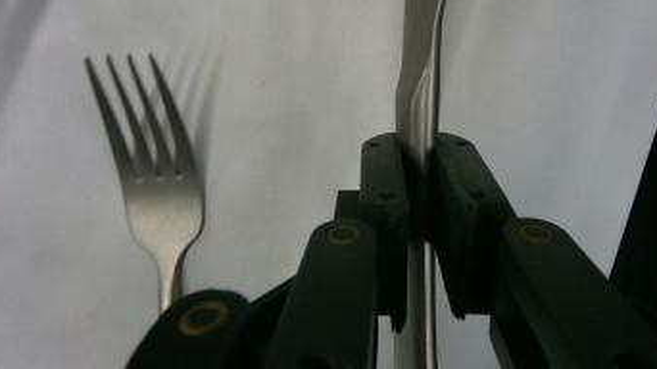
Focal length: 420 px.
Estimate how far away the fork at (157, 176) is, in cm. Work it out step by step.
True size: about 2.3 cm
Endpoints: (122, 186), (195, 166)
Size in the image = sqrt((195 - 122)^2 + (186 - 166)^2) = 76 px
Distance = focal length * true size / size in the image = 420 * 2.3 / 76 = 12.7 cm
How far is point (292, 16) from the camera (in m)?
0.14
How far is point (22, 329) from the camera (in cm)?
12.5
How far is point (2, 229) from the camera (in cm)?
12.6
